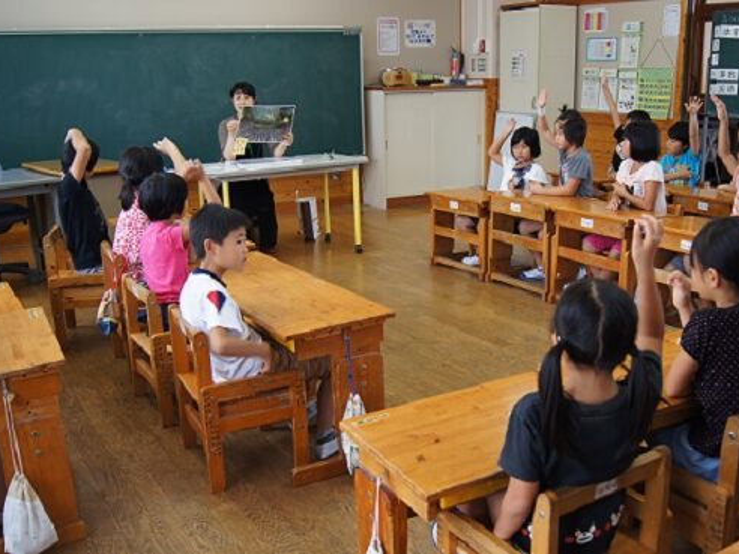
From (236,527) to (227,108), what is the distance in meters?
5.69

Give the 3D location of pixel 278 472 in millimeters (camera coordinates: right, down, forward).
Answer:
(-333, 715, 3047)

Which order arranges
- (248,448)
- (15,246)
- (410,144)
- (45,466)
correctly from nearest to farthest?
(45,466)
(248,448)
(15,246)
(410,144)

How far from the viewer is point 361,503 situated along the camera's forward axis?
79.8 inches

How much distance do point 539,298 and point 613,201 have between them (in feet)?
2.61

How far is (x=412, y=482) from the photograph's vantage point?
1.70 metres

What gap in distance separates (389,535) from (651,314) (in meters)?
0.86

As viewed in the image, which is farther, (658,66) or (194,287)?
(658,66)

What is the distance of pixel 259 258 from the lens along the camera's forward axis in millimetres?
3770

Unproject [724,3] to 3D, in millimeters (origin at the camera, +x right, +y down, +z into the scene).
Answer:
(2939, -2262, 6820)

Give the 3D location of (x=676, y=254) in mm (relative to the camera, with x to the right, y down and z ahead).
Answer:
(1641, -120, 4407)

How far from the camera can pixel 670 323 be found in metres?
4.66

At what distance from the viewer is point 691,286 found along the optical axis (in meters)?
2.28

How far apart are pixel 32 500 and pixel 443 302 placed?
3.12m

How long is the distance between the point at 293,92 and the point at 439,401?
644cm

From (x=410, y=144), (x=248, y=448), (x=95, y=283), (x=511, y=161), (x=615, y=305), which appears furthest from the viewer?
(x=410, y=144)

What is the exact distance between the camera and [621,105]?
25.7 ft

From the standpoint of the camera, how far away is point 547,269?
5.06 m

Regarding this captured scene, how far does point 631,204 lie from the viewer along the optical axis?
4.73 metres

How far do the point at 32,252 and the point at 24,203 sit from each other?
1.31 ft

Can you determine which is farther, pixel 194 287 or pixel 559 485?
pixel 194 287

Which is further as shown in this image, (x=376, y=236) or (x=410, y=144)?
(x=410, y=144)

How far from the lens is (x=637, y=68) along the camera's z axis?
25.0 ft
